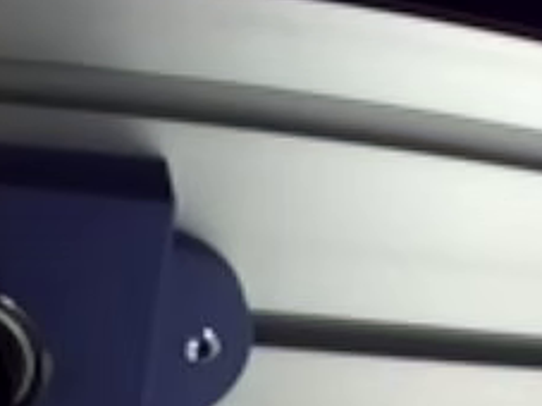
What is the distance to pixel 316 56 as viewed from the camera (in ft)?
0.608

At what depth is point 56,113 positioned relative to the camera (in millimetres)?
181

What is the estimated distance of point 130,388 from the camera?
17.8 cm

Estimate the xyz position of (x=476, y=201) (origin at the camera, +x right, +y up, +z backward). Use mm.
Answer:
(46, 1, -203)

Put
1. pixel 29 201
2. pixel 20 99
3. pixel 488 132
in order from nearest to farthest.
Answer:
pixel 29 201, pixel 20 99, pixel 488 132

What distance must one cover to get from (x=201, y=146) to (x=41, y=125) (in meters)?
0.033

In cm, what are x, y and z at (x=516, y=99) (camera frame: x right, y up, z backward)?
(5.4, 2.3, -19.5)

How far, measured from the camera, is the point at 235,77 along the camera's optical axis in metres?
0.184

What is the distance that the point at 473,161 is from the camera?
0.656 ft

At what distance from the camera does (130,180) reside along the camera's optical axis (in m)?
0.171

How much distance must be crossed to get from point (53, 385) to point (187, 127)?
0.193ft

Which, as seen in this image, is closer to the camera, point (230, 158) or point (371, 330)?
point (230, 158)

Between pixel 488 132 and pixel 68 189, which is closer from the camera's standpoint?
pixel 68 189

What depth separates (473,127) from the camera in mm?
202

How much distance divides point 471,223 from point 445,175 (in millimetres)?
14

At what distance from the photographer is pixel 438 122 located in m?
0.200

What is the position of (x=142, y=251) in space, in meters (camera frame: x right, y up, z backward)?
(-0.024, -0.009, -0.168)

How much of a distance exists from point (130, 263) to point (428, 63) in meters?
0.075

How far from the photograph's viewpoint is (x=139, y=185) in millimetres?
170

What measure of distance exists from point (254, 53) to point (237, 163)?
0.024 meters

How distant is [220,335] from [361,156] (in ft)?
0.159

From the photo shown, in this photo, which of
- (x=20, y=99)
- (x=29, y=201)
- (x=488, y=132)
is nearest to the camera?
(x=29, y=201)
